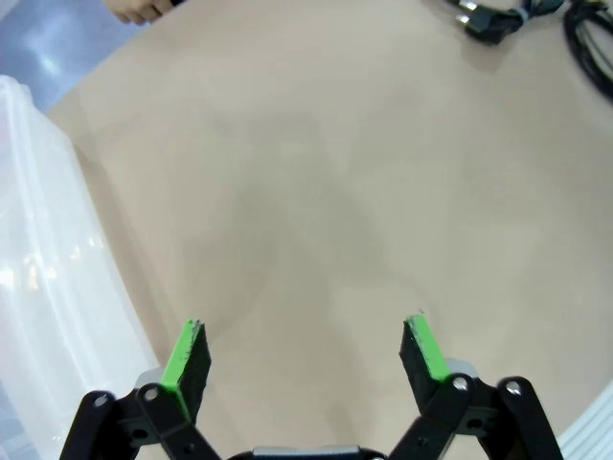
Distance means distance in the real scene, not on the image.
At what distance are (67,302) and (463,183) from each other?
1.034ft

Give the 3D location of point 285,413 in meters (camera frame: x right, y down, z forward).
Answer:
(-0.016, 0.150, 0.268)

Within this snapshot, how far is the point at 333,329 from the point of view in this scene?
275mm

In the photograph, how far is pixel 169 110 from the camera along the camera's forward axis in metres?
0.311

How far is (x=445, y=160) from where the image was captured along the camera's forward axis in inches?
11.21

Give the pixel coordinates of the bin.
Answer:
(48,287)

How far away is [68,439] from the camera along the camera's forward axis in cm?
6.6

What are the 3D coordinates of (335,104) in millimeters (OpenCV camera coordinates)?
(28, -119, 298)

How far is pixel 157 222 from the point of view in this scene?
0.972ft

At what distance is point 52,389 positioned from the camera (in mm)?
275

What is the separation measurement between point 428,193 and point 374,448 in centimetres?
22.6

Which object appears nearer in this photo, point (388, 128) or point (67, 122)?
point (388, 128)

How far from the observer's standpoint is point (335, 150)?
29.2 cm

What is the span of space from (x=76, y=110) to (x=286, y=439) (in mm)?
411

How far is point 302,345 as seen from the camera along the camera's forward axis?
0.275 m

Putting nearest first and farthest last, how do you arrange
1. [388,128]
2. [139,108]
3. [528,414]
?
1. [528,414]
2. [388,128]
3. [139,108]

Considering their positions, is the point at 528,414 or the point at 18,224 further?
the point at 18,224

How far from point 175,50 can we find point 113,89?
8.2cm
